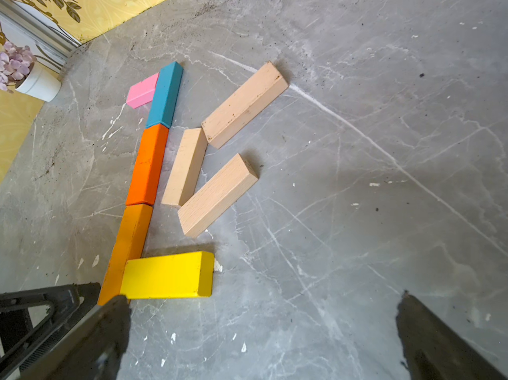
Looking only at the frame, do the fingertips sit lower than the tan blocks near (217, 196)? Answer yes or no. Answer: yes
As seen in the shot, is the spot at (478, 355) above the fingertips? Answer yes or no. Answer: no
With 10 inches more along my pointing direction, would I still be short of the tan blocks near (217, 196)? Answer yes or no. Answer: no
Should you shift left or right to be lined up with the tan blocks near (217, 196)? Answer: left
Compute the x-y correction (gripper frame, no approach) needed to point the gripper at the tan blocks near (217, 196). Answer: 1.4 inches left and 1.6 inches down
